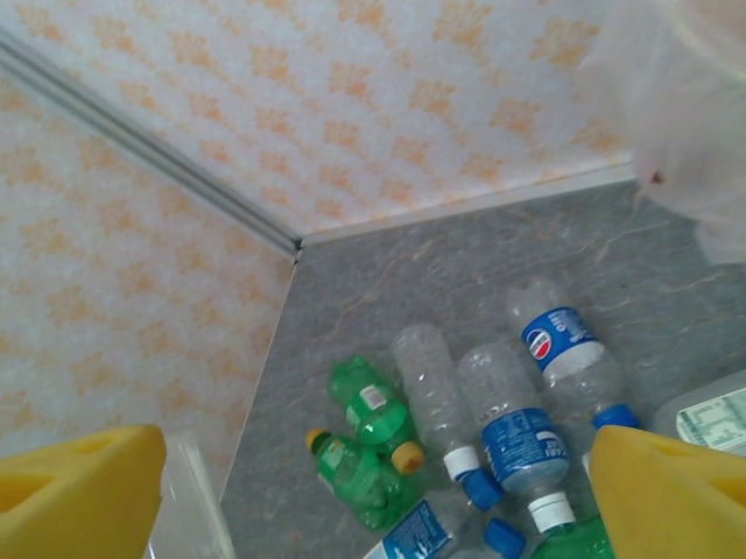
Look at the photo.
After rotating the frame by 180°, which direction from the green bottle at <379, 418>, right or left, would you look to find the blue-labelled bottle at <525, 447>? left
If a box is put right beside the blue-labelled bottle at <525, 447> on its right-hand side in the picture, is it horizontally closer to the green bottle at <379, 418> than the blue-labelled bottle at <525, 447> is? no
